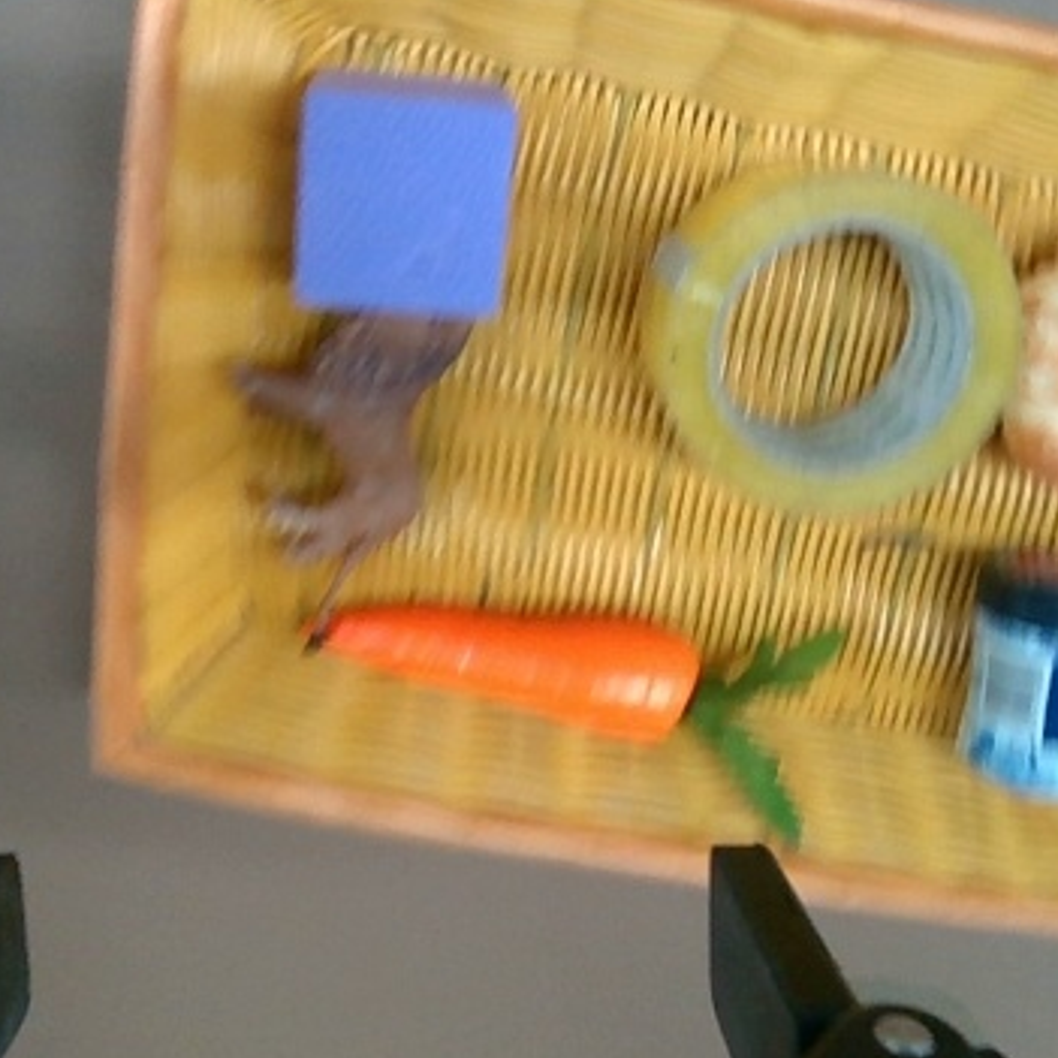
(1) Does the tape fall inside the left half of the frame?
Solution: No
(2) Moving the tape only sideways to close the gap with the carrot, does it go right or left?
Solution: Left
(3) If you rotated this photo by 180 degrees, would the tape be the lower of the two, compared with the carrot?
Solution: Yes
